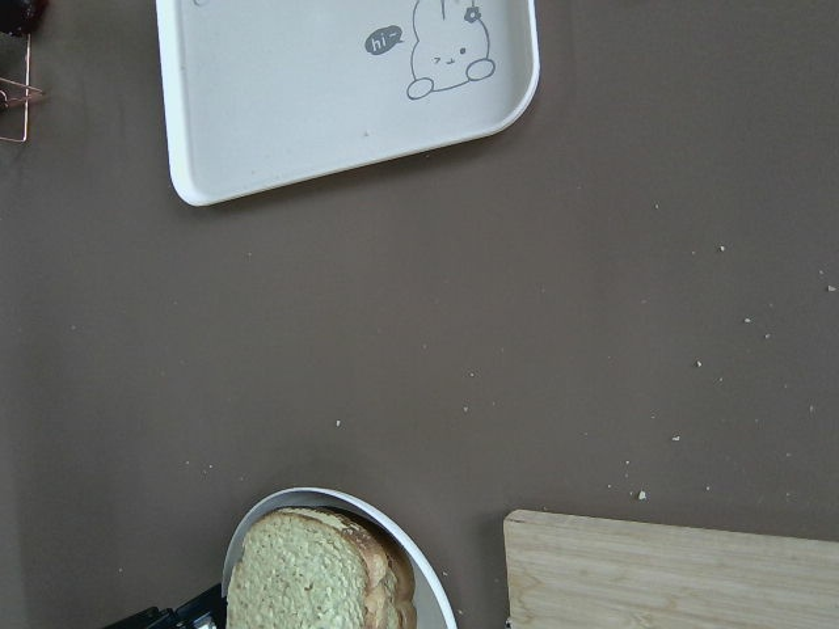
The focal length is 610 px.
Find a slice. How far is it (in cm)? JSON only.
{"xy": [316, 569], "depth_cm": 37.9}
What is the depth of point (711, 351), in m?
0.302
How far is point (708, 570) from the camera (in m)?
0.293
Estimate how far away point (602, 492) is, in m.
0.333
